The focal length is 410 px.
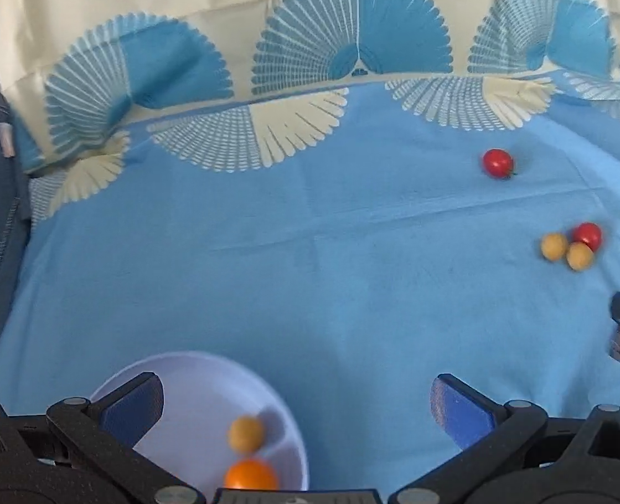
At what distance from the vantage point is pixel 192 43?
44.3cm

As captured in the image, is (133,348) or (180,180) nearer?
(133,348)

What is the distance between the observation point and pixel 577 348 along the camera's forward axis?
0.281 meters

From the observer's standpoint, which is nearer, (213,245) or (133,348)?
(133,348)

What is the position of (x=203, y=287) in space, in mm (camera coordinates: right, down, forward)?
(-97, 32, 368)

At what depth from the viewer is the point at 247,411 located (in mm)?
283

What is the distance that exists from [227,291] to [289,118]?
0.237m

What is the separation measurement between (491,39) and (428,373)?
0.462 m

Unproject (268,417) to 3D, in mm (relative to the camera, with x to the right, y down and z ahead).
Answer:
(-29, 117, 274)

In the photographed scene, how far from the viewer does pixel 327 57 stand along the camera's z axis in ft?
1.594

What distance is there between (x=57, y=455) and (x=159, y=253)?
336 mm

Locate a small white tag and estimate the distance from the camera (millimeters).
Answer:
(4, 140), 432 millimeters

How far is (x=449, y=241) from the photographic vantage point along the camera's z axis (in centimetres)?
36.3

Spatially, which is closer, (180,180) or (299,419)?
(299,419)

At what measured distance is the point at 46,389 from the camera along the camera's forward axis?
1.025 feet

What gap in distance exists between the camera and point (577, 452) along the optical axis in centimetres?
6.4

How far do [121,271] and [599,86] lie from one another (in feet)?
2.207

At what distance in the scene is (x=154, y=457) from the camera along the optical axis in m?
0.269
